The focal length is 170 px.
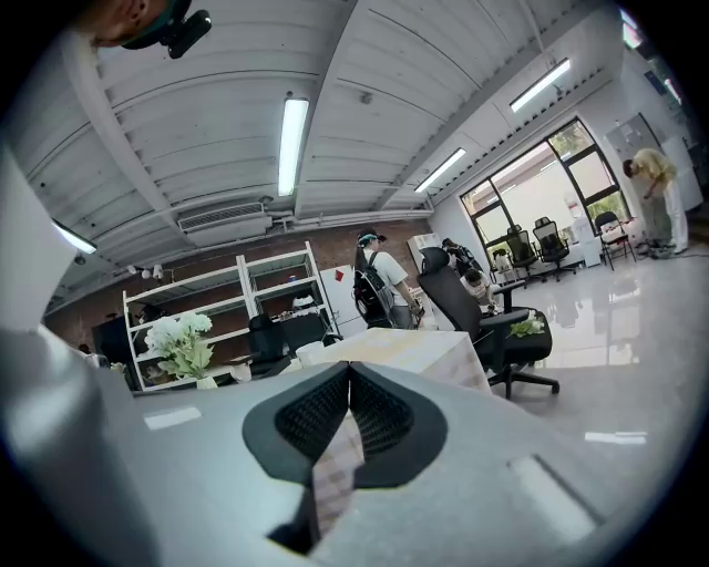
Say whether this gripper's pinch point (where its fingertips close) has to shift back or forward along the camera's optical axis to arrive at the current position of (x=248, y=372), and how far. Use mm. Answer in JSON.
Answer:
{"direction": "forward", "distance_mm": 454}

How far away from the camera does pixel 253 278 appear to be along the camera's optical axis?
8.179 ft

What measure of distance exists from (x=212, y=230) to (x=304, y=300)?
1.747 metres

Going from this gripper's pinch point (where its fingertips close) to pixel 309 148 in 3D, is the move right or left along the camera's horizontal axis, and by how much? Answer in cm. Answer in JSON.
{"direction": "left", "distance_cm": 45.8}

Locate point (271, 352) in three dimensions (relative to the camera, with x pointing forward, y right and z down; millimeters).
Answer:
(1545, -811, 754)

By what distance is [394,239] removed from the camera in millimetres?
3867

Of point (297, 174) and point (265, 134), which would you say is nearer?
point (265, 134)

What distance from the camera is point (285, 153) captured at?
4.368ft

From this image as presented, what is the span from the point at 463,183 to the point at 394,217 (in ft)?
6.267

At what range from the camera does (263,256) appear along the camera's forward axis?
107.22 inches

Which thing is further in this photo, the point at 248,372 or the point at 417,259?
the point at 417,259

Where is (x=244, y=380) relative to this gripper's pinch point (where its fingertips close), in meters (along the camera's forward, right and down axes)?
(0.428, -0.413, 0.345)

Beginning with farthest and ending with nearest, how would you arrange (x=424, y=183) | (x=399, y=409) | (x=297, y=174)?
1. (x=424, y=183)
2. (x=297, y=174)
3. (x=399, y=409)

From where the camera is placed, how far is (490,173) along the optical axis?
9.118 feet

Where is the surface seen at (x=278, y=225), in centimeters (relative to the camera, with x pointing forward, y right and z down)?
(279.8, -130.3, -97.0)

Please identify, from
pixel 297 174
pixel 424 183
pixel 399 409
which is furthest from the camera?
pixel 424 183

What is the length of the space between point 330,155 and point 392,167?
120.0 centimetres

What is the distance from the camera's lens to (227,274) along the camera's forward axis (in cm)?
204.7

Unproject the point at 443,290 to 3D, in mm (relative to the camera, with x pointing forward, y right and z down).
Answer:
(991, 592, 73)

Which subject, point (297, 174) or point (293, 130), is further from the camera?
point (297, 174)

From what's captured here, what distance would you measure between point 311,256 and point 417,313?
1.635 m

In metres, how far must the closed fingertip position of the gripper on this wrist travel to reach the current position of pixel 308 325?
1.933

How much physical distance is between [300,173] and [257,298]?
6.149 ft

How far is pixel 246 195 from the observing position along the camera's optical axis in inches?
81.38

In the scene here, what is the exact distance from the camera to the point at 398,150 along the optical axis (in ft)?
7.064

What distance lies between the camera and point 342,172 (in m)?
2.366

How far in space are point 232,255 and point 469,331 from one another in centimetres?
330.6
